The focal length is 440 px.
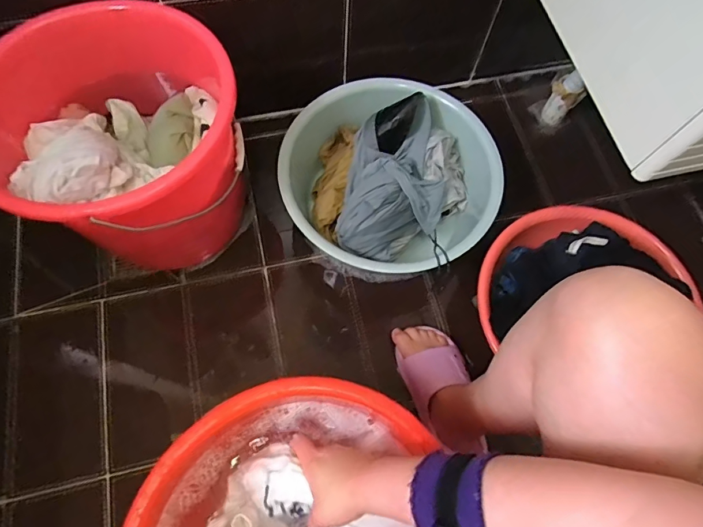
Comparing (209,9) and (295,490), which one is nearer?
(295,490)

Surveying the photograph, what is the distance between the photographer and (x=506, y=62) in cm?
95.5

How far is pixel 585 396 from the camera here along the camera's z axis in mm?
342

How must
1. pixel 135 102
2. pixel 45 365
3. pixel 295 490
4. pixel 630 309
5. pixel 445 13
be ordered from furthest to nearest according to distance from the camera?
pixel 445 13 → pixel 45 365 → pixel 135 102 → pixel 295 490 → pixel 630 309

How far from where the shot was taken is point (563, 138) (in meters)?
1.016

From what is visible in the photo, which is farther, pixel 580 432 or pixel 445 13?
pixel 445 13

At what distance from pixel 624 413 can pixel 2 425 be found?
0.907 metres

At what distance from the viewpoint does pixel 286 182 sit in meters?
0.751

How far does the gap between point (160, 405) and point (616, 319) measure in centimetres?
134.8

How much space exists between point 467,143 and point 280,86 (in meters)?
0.412

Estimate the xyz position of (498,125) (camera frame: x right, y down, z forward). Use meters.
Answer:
(0.355, -0.334, 1.065)

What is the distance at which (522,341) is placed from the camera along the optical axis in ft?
1.386

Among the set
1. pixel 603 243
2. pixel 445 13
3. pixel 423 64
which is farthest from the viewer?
pixel 423 64

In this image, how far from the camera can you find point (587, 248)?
26.91 inches

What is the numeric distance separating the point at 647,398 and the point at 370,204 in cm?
48.8

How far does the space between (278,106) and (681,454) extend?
0.901 metres

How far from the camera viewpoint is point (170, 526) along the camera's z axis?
18.48 inches

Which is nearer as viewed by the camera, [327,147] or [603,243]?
[603,243]

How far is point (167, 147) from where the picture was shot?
26.07 inches

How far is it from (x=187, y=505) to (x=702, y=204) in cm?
106.2

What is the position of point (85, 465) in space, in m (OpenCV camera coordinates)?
(-0.510, 0.387, 0.844)

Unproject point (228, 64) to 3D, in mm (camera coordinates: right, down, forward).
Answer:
(-172, -277, 615)

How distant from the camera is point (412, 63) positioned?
106.7cm
